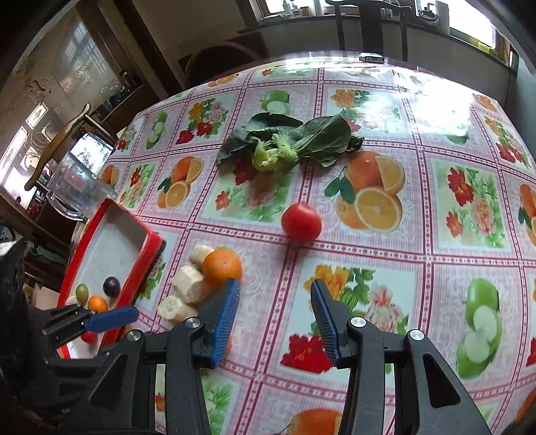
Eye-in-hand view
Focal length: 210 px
Locate the dark purple round fruit at x=112, y=287 first; is the orange at x=222, y=265 on its left or right side in the image?
Answer: right
is the red tomato at x=300, y=219 more than 7 centimetres across
Answer: no
Pretend the robot grabs the red tomato at x=300, y=219 and brings it to the dark purple round fruit at x=112, y=287. Does the gripper carry it left or right in the frame?
Answer: left
